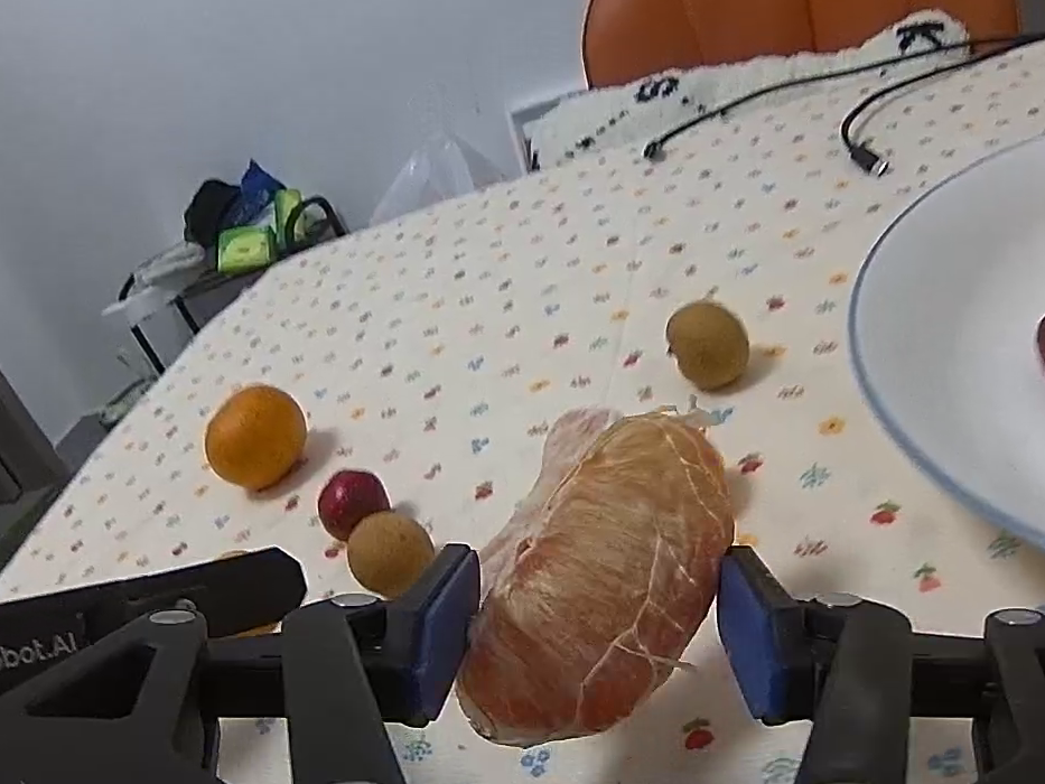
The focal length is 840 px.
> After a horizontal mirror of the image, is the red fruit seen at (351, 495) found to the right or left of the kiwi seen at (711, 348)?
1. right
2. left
1
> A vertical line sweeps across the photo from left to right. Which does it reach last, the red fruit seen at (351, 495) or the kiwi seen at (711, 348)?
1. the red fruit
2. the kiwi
2
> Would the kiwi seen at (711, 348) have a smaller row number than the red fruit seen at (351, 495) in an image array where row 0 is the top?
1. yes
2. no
1
